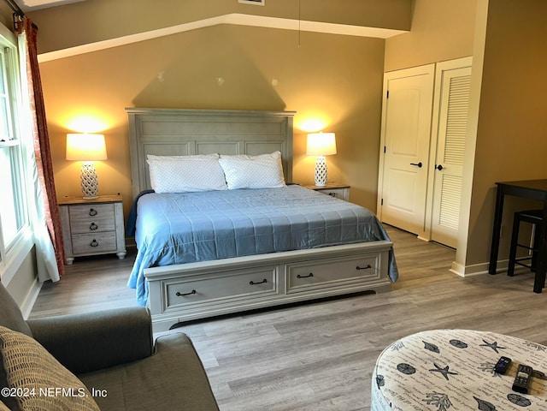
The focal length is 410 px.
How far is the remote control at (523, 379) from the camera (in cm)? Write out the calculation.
Edge pixels: (527, 365), (519, 393)
Physical size across the view ≈ 10.7 cm
Apparent size = √((527 − 519)² + (393 − 365)²) = 29 px
Distance = focal length × physical size / apparent size = 410 × 10.7 / 29 = 151.3 cm
